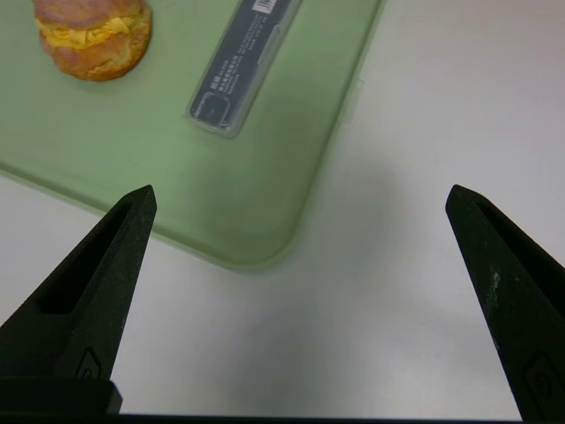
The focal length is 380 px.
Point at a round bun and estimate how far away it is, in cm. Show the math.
Position in the image: (95, 31)
Edge pixels: (40, 40), (148, 40)
Span in the image = 148 - 40 = 108 px
Actual span ≈ 6.9 cm
Distance = focal length * actual span / span in the image = 380 * 6.9 / 108 = 24.3 cm
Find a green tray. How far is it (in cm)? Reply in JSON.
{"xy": [92, 140], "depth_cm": 27.1}
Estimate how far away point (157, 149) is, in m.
0.260
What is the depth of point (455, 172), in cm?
22.4
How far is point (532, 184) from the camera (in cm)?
21.5
